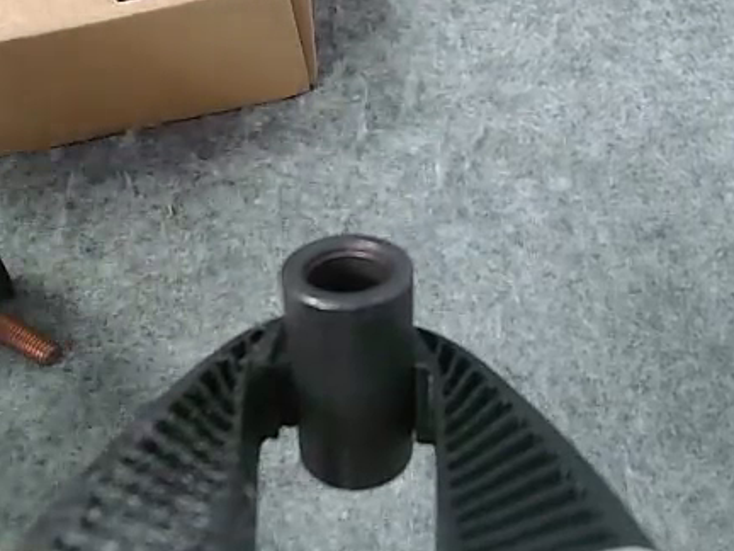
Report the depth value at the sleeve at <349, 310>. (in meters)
0.108 meters.
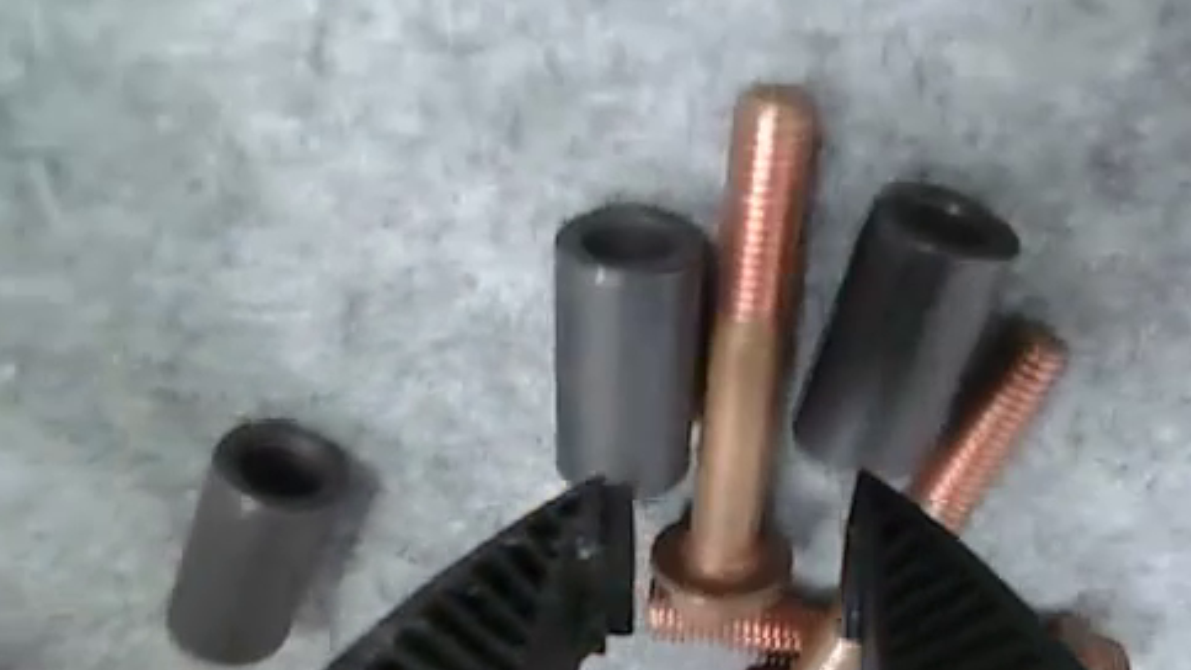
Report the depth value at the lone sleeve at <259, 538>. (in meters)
0.144 meters.
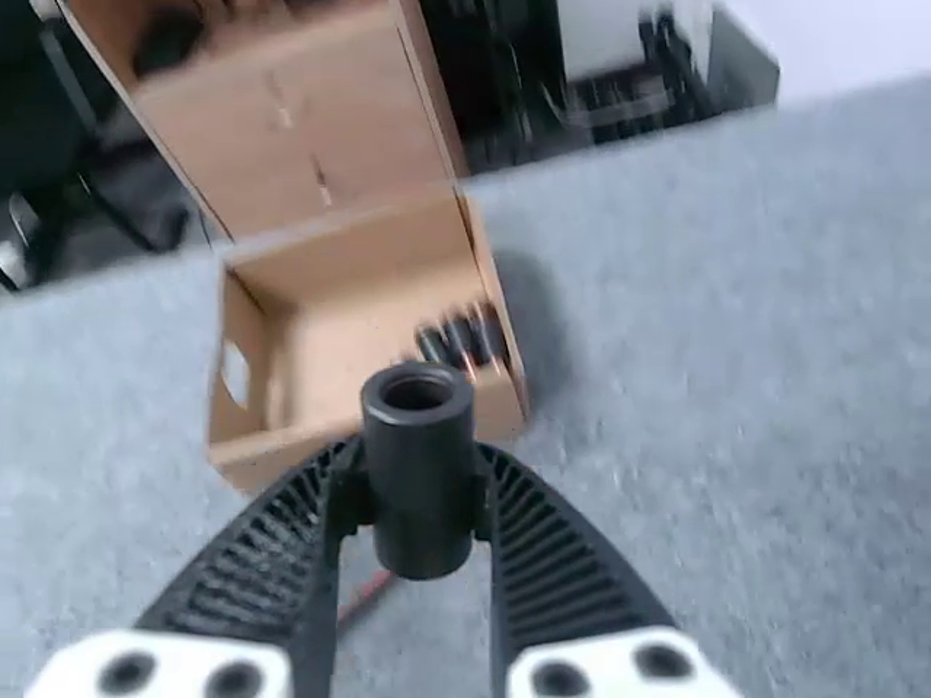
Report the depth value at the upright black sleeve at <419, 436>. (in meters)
0.110 meters.
